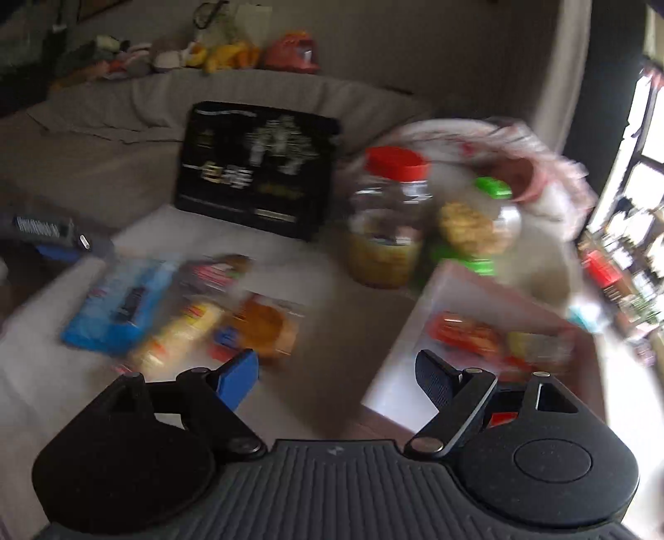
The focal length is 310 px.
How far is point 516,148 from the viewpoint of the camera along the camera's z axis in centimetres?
35.3

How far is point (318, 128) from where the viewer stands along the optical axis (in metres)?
0.359

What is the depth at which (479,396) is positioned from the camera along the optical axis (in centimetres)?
7.3

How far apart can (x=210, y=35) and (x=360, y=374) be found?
1.323 metres

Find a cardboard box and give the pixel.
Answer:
(419, 332)

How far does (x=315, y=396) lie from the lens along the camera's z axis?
233 mm

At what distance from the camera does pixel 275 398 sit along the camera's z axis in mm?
225

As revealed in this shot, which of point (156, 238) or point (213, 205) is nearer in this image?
point (156, 238)

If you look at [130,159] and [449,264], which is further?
[130,159]

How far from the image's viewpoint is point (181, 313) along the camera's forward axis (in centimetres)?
24.5

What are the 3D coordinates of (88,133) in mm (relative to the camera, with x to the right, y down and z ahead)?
(-1189, -705, 1002)

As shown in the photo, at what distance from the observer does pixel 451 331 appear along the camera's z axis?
0.268 m

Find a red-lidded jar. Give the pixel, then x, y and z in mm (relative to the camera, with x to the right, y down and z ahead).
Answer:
[390,220], at (59, -63, 324)

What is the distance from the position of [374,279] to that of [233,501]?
0.318 meters

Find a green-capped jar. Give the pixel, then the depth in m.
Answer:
(477, 227), 0.297 m

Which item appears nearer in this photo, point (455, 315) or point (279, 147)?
point (455, 315)

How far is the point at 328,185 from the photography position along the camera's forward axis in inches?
15.09

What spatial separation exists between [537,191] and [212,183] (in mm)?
430

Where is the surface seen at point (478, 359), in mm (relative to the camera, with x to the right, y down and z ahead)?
(132, 73, 258)

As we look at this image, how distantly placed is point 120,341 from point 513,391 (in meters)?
0.277

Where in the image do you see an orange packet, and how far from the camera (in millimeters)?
[465,335], 267 millimeters
